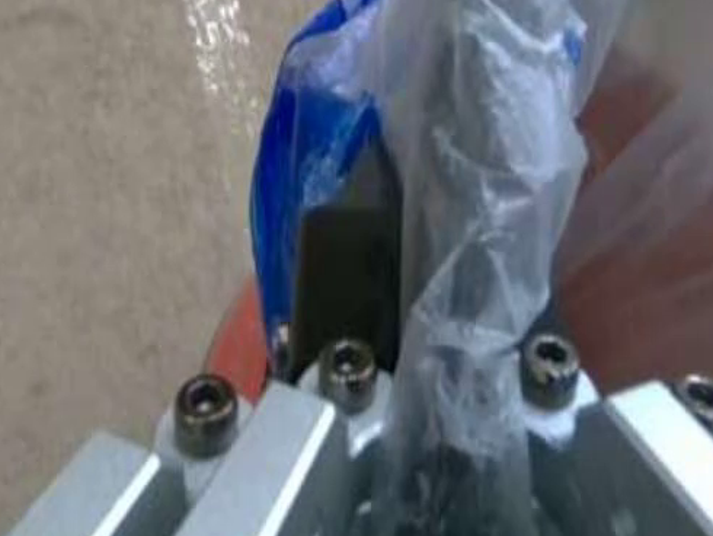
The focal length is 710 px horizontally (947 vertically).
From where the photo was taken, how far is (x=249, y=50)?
52.2cm

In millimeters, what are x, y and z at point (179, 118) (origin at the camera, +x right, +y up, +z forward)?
(-120, 77, 485)

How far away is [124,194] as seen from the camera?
456mm

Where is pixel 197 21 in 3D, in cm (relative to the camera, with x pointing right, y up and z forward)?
(-11.5, 13.5, 51.0)

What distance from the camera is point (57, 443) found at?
1.319 feet

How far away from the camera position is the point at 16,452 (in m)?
0.393

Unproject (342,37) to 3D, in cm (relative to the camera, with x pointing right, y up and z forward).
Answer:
(-0.3, 3.7, 15.0)

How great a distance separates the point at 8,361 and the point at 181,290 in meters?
0.104

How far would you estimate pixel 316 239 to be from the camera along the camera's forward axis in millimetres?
111

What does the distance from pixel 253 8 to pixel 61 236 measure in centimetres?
19.6

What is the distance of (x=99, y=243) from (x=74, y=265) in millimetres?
18

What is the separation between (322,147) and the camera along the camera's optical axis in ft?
0.453

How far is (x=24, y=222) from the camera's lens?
1.399 feet

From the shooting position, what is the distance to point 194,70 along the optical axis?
49.9cm

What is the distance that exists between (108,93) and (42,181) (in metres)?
0.064

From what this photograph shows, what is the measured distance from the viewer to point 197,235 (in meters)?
0.467
